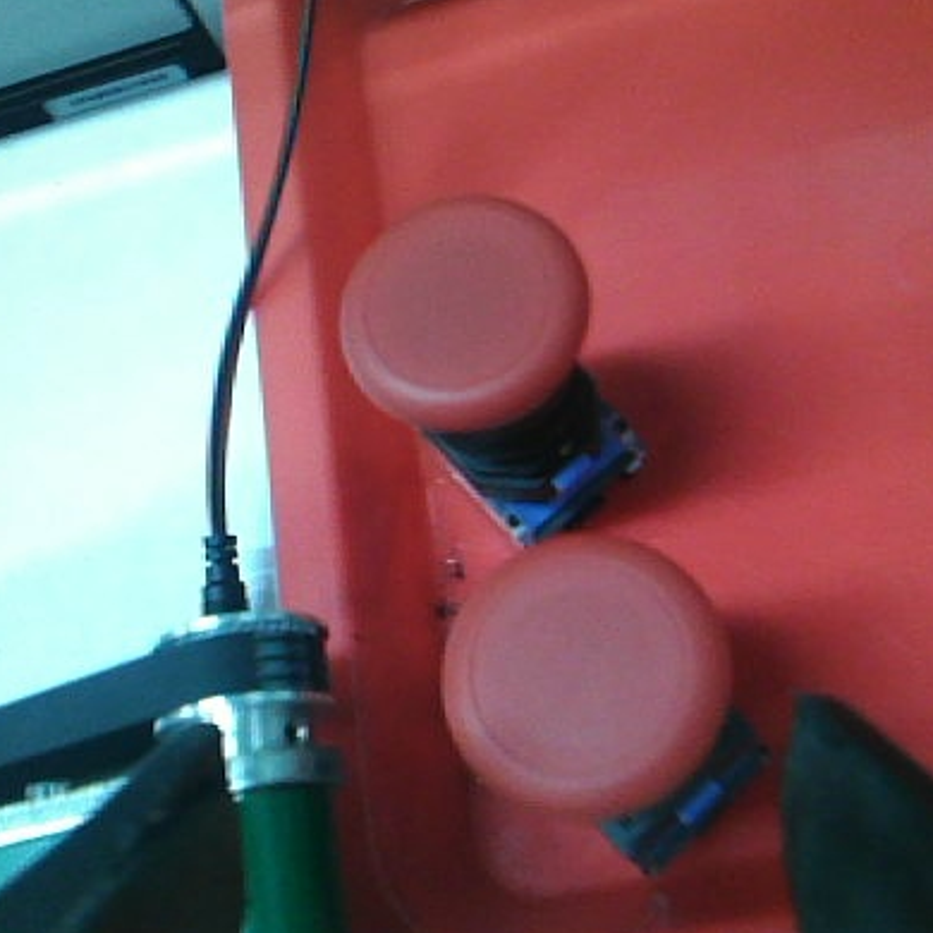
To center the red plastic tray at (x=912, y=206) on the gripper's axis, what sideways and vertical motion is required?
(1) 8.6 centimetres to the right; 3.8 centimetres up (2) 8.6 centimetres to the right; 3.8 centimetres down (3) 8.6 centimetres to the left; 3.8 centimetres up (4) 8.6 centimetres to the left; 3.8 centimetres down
1
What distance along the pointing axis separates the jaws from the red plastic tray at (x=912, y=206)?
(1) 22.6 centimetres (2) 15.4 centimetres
2
